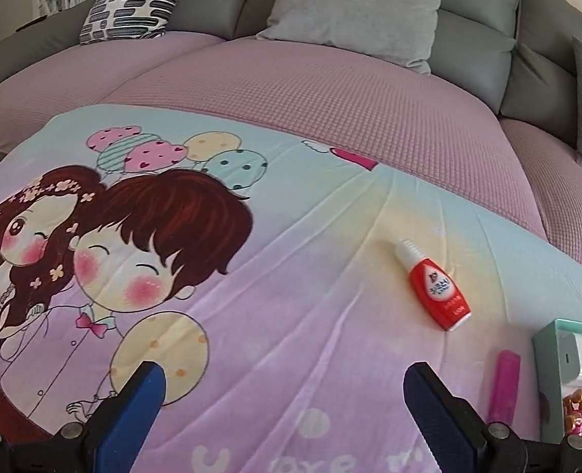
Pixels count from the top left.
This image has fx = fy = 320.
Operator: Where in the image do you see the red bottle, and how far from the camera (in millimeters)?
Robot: <435, 288>, 200 mm
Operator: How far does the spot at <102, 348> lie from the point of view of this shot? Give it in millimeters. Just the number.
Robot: 165
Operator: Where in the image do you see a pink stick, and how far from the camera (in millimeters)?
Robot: <505, 385>, 162 mm
